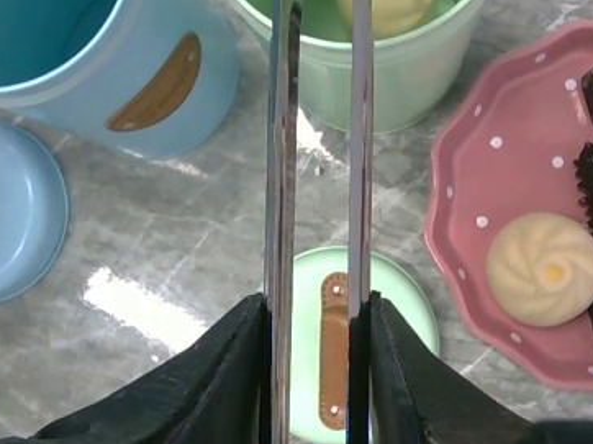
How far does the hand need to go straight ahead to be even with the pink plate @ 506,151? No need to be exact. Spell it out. Eighteen centimetres
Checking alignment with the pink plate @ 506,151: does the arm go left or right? Right
